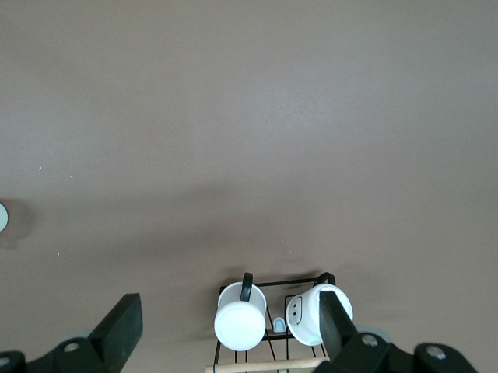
The picture puts the cup near <239, 320> at a depth of 50.1 centimeters.
Per the wrist feed, pointing the jaws at the cup near <239, 320> needs a move down.
